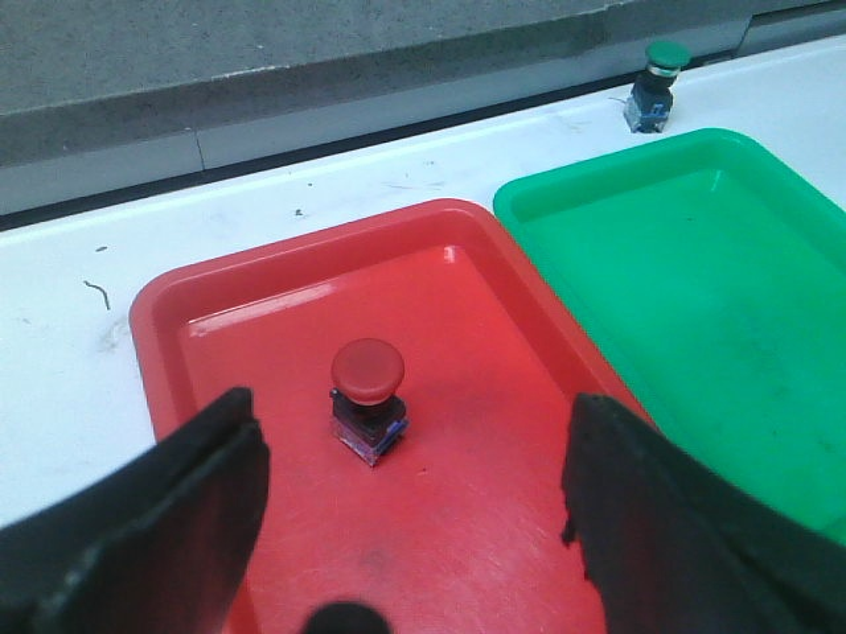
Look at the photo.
Input: Would a 0.8 in slot accommodate the red cap widthwise? Yes or no?
Output: No.
Input: which is nearer, the red cap or the green tray @ (692, 251)
Output: red cap
Input: What's the camera's distance to the red tray @ (439, 535)? Use inches. Leave out the unit.
Output: 14.0
